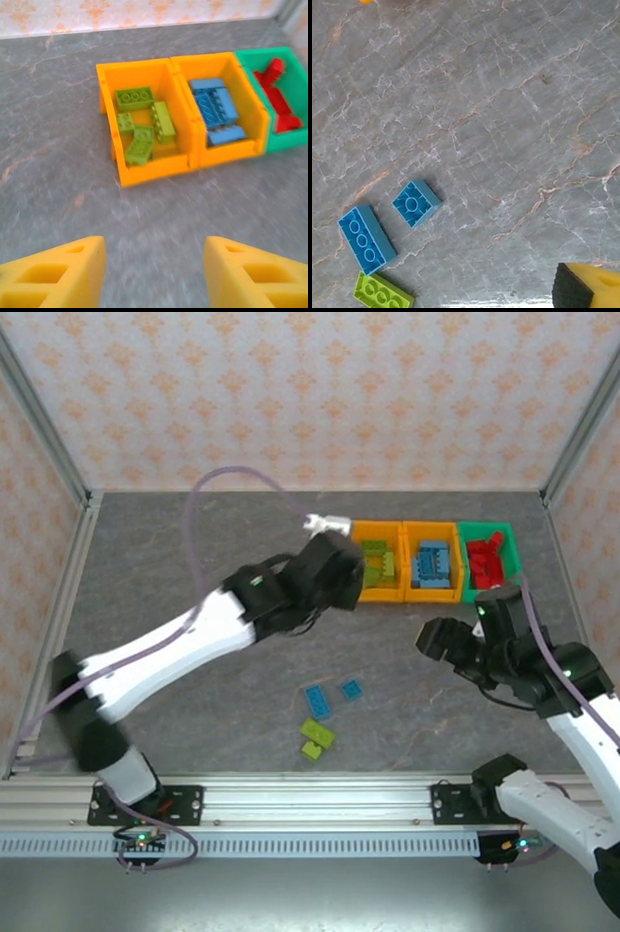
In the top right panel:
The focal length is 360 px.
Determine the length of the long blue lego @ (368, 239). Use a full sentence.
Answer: Along its longest axis, the long blue lego @ (368, 239) measures 6.5 cm.
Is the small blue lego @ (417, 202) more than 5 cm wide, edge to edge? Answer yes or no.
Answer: no
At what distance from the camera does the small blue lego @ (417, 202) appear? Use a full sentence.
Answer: Looking through the camera, the small blue lego @ (417, 202) is about 32.8 cm away.
